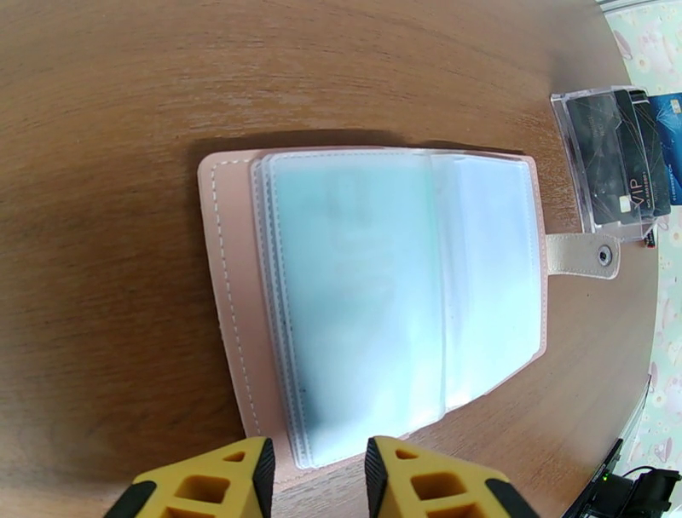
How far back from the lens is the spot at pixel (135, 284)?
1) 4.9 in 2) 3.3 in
2
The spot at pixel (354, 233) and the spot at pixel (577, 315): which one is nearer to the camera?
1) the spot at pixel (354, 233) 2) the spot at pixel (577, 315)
1
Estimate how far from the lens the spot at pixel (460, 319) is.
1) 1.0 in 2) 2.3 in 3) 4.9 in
3
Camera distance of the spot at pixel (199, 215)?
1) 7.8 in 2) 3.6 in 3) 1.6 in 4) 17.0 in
2
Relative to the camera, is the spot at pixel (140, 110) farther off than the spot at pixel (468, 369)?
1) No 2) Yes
1
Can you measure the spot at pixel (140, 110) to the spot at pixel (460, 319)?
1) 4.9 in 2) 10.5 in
1
